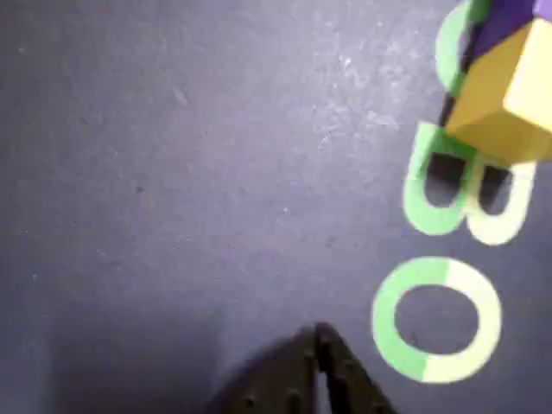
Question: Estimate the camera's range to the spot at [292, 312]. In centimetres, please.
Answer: 8.5 cm

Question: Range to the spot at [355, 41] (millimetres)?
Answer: 86 mm

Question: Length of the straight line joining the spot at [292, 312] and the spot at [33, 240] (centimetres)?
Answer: 7.3 cm

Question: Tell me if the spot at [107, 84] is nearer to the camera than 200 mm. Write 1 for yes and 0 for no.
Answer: 1

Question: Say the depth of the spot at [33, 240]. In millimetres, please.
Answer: 80 mm

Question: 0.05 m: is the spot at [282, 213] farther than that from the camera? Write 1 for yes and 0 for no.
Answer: 1

